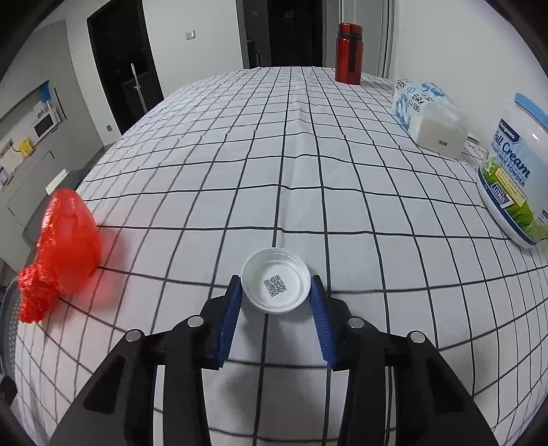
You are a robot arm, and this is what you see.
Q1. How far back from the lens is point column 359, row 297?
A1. 122mm

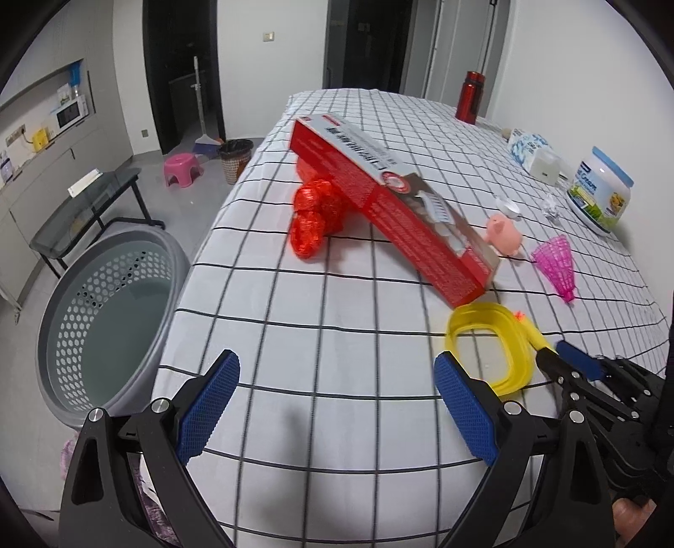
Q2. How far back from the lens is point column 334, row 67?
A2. 2381mm

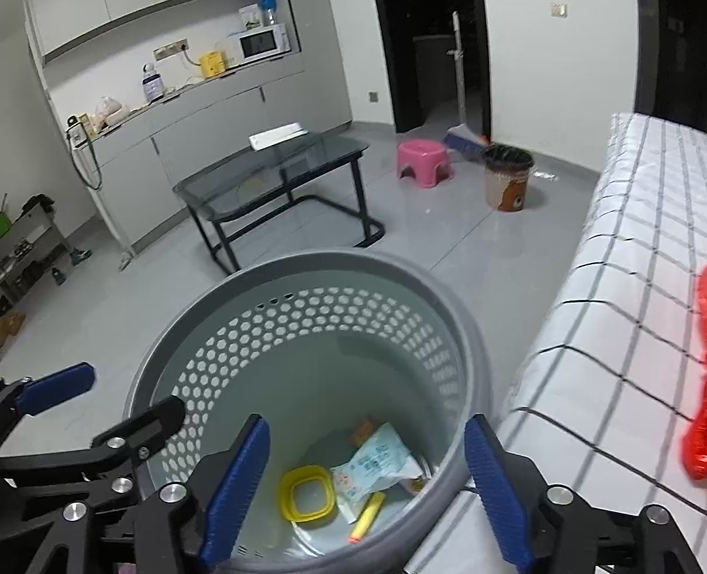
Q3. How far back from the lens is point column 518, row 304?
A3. 1177mm

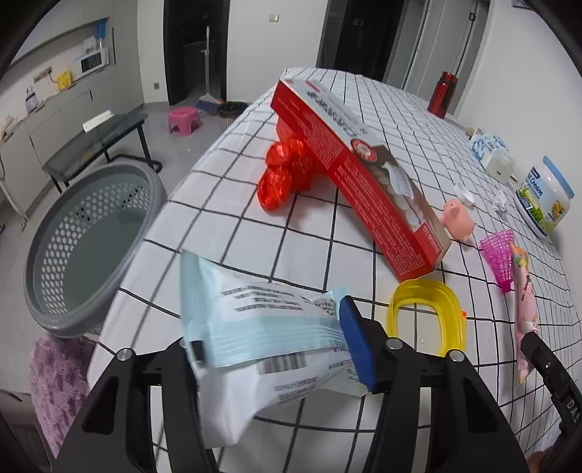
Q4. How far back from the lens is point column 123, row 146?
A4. 1497mm

